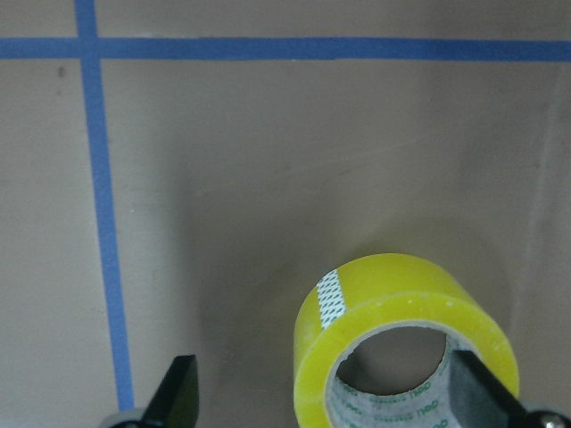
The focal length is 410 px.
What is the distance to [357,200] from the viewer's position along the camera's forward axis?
0.22 m

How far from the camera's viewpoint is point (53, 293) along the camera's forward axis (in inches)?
9.38

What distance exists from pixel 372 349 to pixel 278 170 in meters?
0.12

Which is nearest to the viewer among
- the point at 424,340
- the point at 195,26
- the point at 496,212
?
the point at 195,26

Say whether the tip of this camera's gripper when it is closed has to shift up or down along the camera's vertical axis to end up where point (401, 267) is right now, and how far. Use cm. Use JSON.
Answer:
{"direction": "up", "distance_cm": 3.0}

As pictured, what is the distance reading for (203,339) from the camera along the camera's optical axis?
0.805ft

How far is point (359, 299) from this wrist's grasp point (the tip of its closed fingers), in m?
0.04

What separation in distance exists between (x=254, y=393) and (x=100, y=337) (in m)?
0.10

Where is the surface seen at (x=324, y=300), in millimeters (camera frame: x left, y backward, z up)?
(-18, -212, -45)

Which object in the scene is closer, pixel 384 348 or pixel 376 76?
pixel 376 76

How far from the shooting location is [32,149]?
21.6 cm

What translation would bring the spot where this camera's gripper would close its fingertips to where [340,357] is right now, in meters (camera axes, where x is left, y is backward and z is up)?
(-0.012, -0.035, -0.010)

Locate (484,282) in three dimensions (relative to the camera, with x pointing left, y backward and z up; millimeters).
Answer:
(-112, -236, -40)

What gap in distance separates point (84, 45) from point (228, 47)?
0.07 m

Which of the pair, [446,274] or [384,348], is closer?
[446,274]

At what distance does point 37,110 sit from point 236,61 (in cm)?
10.5

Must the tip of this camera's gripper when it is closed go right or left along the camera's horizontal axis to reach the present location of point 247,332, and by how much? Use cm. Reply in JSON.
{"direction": "left", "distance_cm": 3.7}

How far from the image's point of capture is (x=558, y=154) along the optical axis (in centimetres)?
21.6

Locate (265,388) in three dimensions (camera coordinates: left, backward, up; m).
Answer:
(0.015, -0.255, -0.108)

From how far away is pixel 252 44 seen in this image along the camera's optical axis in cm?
20.2

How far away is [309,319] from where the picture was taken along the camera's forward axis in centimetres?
21.3

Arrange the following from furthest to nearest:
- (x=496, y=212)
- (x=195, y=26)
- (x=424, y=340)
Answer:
(x=424, y=340) → (x=496, y=212) → (x=195, y=26)

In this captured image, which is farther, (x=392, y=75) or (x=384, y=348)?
(x=384, y=348)

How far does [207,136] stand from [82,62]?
0.231 feet

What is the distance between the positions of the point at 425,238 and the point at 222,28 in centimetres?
15.2

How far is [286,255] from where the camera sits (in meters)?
0.23

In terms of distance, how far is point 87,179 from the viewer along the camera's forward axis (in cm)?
22.0
